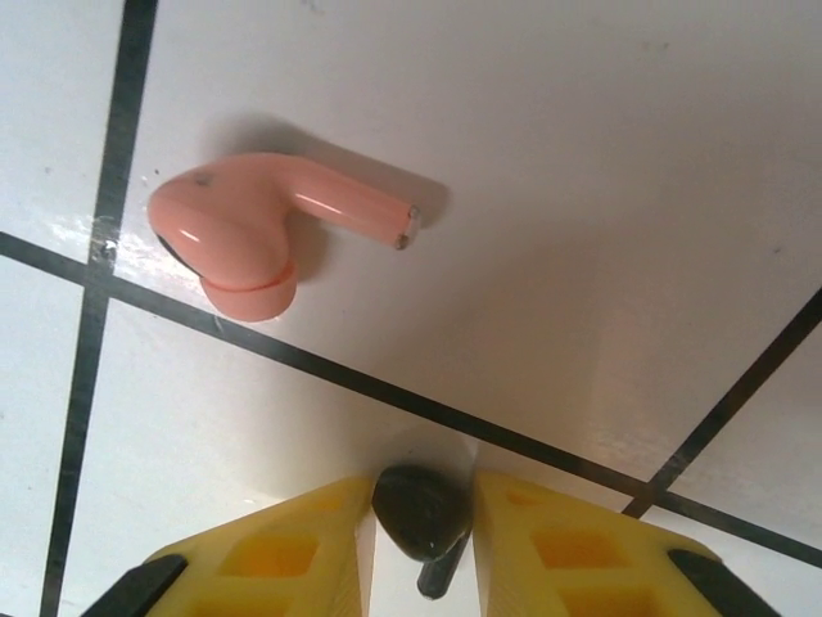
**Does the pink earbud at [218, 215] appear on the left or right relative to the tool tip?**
Left

